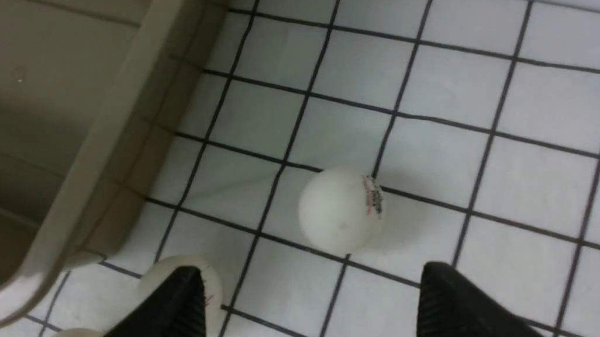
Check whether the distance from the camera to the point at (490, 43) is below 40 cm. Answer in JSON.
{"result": true}
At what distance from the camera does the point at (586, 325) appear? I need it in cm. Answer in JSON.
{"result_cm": 22}
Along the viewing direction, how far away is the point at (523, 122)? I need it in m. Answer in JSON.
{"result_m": 0.25}
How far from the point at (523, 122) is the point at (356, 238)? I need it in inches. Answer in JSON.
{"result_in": 4}
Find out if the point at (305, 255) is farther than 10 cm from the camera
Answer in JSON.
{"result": true}
